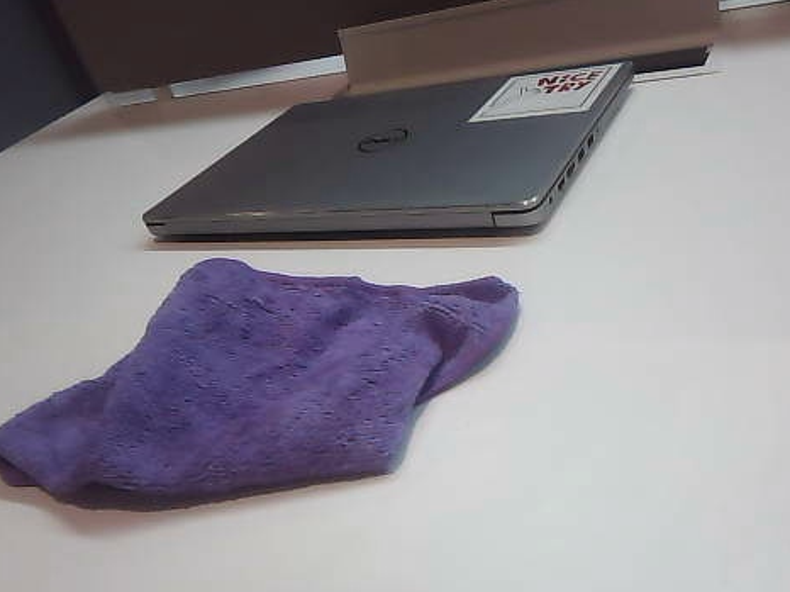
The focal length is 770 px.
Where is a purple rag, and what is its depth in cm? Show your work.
Position in the image: (268, 380)
Edge pixels: (23, 410), (507, 332)
Size in pixels = √((507 - 23)² + (410 - 332)²) = 490 px
Physical size ≈ 24.1 cm
Depth = focal length · physical size / size in pixels = 770 · 24.1 / 490 = 37.9 cm
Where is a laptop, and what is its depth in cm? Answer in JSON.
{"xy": [472, 158], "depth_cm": 50.7}
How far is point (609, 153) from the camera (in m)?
0.506
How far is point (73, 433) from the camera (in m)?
0.373
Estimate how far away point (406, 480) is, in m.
0.308
